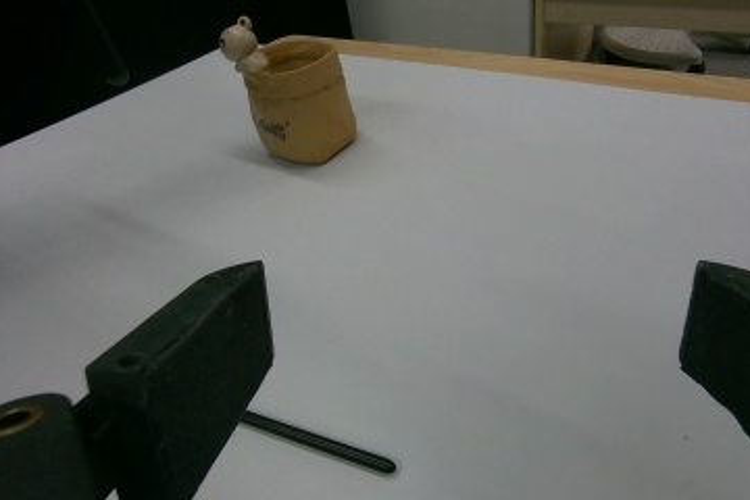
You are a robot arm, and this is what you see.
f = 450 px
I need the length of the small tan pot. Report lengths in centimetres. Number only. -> 10.7
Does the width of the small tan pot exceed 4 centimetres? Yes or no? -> yes
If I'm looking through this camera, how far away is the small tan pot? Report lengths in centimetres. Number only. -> 33.0
